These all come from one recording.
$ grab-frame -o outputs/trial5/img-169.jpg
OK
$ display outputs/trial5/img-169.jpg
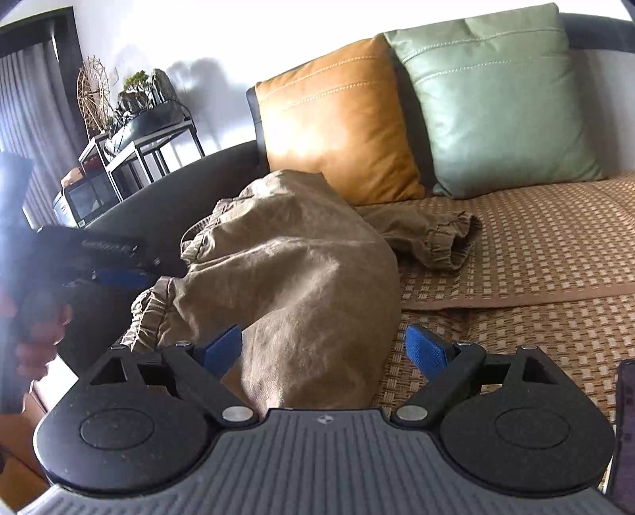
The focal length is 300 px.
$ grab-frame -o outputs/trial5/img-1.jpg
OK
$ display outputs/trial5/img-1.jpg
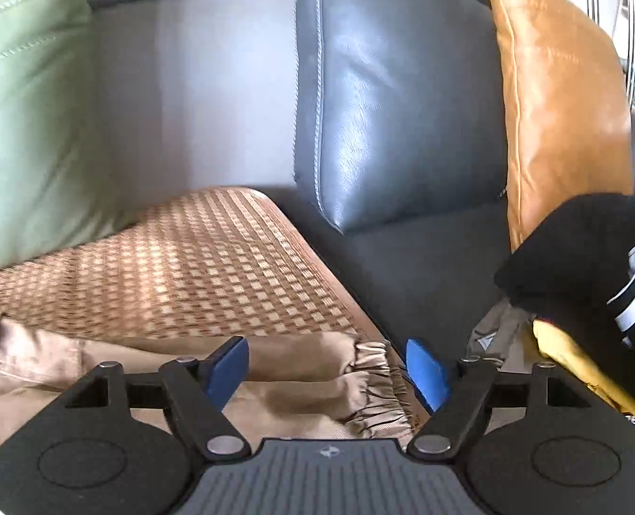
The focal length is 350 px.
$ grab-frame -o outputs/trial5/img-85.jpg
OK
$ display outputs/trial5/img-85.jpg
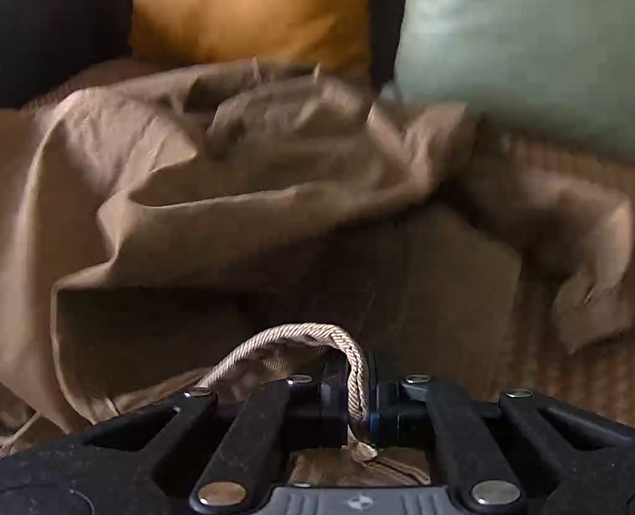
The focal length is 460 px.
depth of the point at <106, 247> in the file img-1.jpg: 388 millimeters.
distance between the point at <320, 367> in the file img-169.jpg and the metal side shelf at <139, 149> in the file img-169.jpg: 1030 millimeters.
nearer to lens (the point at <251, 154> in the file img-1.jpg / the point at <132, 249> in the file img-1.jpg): The point at <132, 249> in the file img-1.jpg.
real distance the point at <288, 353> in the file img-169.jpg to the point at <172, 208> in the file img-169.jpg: 659 millimeters.
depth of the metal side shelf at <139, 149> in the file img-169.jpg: 816 millimeters.
